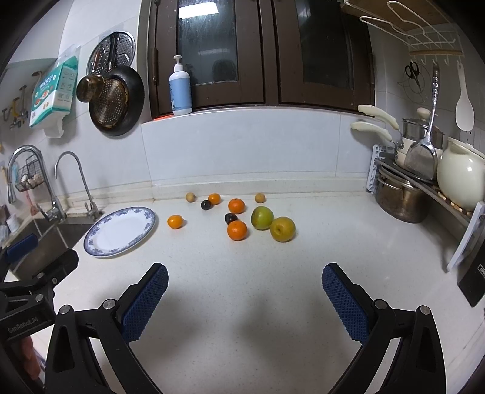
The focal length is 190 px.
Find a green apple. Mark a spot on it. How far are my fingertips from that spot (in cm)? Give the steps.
Where the fingertips would meet: pixel (246, 259), depth ~ 12.9 cm
Green apple: pixel (261, 216), depth ~ 37.7 cm
Ahead = object depth - fingertip depth = 37.7 - 12.9 = 24.8 cm
Right of the fingertips ~ 3.2 cm
Down from the fingertips ~ -1.9 cm
Total distance = sqrt(ahead**2 + right**2 + down**2) = sqrt(24.8**2 + 3.2**2 + (-1.9)**2) = 25.1 cm
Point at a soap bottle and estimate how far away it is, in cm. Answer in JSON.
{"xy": [179, 81], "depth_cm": 39.9}
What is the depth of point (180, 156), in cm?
50.6
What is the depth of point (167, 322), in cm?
21.2
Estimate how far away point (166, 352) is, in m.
0.171
